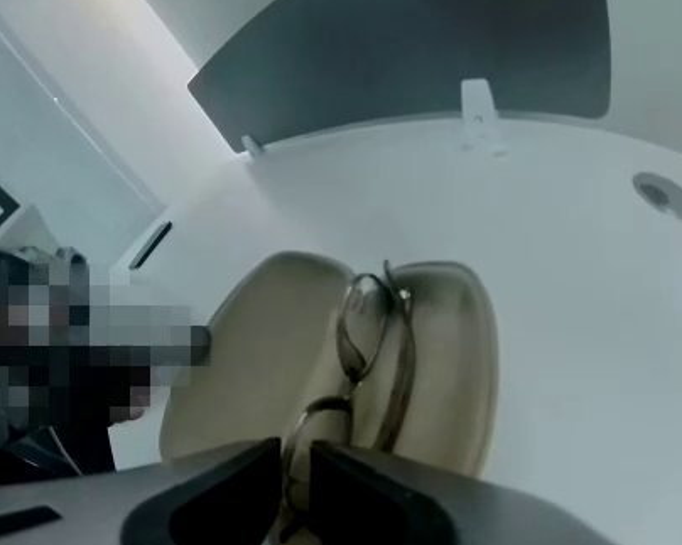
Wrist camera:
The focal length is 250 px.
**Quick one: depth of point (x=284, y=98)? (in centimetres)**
I'd say 45.6 cm.

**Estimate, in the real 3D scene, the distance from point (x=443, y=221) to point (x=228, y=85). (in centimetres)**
That's roughly 56.4 cm.

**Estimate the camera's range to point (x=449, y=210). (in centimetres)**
About 22.5 cm from the camera.

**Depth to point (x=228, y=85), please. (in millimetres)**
481 mm or so.

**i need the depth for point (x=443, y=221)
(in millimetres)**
Point (x=443, y=221) sits about 219 mm away.

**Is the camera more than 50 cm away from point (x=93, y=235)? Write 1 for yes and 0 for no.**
1

